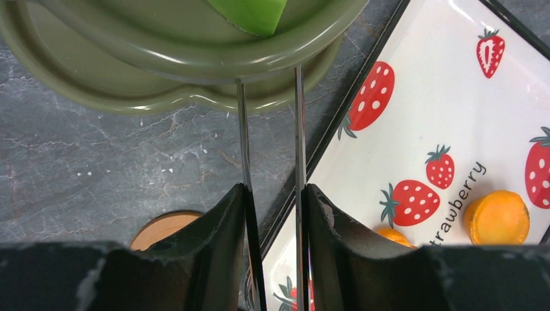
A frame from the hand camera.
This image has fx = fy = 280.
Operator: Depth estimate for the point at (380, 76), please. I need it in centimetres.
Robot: 25.0 centimetres
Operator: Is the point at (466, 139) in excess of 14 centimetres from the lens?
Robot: yes
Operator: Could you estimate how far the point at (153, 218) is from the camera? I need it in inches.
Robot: 9.0 inches
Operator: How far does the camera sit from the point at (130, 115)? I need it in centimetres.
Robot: 21.0 centimetres
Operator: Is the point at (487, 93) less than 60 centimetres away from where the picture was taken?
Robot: yes
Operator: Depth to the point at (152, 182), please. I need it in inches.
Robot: 8.9 inches
